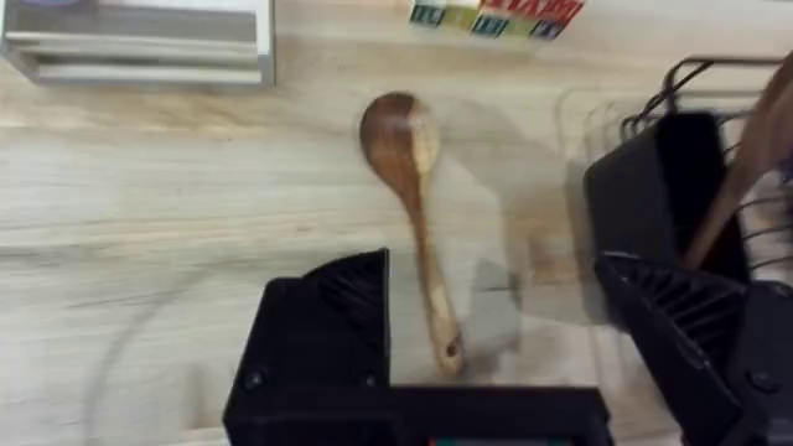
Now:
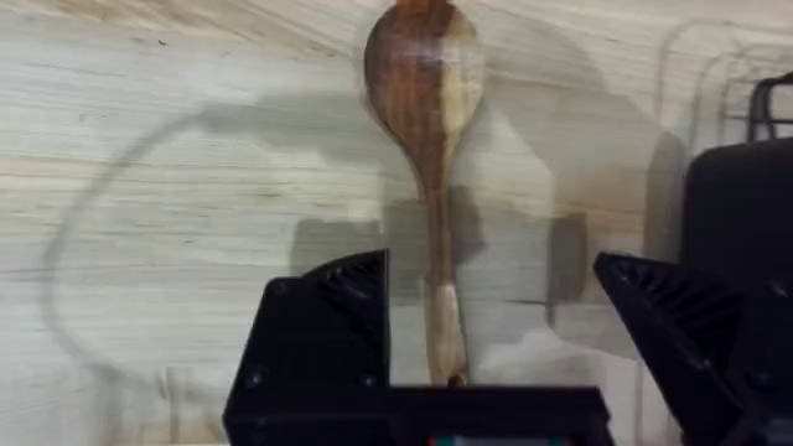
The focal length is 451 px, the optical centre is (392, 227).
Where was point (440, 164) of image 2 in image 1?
[418, 195]
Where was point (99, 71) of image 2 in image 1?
[189, 160]
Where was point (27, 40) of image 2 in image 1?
[145, 146]
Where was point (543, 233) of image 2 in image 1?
[498, 237]
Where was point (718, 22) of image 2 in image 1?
[589, 88]
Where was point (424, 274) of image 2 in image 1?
[416, 275]
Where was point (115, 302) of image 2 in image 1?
[203, 314]
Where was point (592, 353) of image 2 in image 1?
[554, 324]
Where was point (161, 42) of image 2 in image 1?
[229, 139]
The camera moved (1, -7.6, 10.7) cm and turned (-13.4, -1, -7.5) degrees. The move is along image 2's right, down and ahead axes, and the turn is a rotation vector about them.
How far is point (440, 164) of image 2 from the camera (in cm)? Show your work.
Same point in image 1: (418, 195)
Lens distortion: small
Corrected for the turn = (418, 195) rotated by (13.4, 1, 7.5) degrees = (439, 90)
Shift in y = 90 - 164 = -74 px
Pixels from centre = 90 - 227 = -137 px
Depth = (focal length * move down - pixels from centre * move ahead) / shift = (451 * (-7.6) - (-137) * 10.7) / (-74) = (-3427.6 - (-1465.9)) / (-74) = -1961.7 / (-74) = 26.5 cm
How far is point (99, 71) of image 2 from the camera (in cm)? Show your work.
Same point in image 1: (189, 160)
Lens distortion: small
Corrected for the turn = (189, 160) rotated by (13.4, 1, 7.5) degrees = (202, 19)
Shift in x = 202 - 99 = 103 px
Pixels from centre = 202 - 392 = -190 px
Depth = (focal length * move right - pixels from centre * move ahead) / shift = (451 * 1 - (-190) * 10.7) / 103 = (451 - (-2033)) / 103 = 2484 / 103 = 24.1 cm
